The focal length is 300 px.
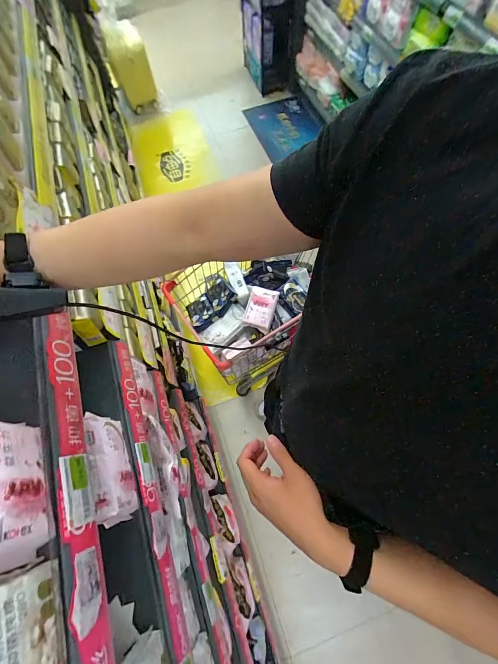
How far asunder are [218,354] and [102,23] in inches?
96.71

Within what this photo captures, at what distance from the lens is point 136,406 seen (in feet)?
2.127

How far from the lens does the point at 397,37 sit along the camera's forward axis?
47.85 inches

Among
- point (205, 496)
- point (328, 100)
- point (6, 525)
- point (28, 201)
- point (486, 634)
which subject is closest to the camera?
point (6, 525)

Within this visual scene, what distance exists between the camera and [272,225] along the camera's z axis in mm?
348

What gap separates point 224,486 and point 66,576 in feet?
3.083

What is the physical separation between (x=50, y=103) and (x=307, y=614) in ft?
6.245

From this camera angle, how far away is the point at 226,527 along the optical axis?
1.016 m

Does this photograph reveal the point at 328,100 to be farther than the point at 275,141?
No

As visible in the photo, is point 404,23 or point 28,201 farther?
point 404,23

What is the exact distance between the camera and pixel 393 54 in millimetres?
1266

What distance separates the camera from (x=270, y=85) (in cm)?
223.9

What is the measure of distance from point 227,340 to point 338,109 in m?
1.661

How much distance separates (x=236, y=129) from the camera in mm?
2197

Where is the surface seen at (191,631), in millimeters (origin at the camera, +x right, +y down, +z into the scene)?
(-117, 612, 623)

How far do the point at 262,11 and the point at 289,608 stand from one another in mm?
3030

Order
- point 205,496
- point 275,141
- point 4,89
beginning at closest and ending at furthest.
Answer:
1. point 4,89
2. point 205,496
3. point 275,141

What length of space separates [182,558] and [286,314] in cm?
70.7

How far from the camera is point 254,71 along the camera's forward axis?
215.2cm

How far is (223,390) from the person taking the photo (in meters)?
1.498

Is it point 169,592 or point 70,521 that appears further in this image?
point 169,592

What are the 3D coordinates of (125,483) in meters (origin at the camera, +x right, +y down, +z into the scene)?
(-0.212, 0.261, 0.523)

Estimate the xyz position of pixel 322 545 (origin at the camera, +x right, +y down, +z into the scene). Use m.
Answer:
(0.085, 0.248, 0.355)
